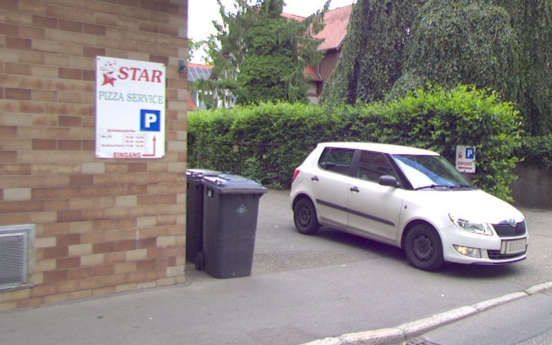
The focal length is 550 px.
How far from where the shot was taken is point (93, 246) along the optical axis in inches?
210

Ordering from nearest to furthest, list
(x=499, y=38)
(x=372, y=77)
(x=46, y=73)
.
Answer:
(x=46, y=73)
(x=499, y=38)
(x=372, y=77)

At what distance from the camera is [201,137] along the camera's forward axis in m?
19.9

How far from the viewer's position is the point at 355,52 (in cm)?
1374

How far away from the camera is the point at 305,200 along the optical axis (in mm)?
8859

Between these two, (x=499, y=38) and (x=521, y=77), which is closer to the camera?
(x=499, y=38)

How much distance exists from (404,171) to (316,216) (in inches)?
73.3

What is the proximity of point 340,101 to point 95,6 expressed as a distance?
9836 mm

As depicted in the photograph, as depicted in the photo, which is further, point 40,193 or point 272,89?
point 272,89

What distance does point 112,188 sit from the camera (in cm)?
541

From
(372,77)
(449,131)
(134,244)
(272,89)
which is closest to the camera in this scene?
(134,244)

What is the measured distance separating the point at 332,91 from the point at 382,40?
5.70 ft

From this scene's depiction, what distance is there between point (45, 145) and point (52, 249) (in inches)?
34.4

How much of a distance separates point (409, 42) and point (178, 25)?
344 inches

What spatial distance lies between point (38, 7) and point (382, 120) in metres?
8.13

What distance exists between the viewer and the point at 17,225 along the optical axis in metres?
4.98

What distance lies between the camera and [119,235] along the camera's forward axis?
5.48 metres

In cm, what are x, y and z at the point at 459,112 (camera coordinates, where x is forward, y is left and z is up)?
(1024, -353, 110)

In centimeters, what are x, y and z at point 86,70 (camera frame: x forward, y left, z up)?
(522, 168, 89)

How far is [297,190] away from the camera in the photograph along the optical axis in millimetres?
9017

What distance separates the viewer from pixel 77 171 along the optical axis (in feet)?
17.2

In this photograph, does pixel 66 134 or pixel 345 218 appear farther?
pixel 345 218

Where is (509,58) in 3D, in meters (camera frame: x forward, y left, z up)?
(11.64, -5.15, 2.41)
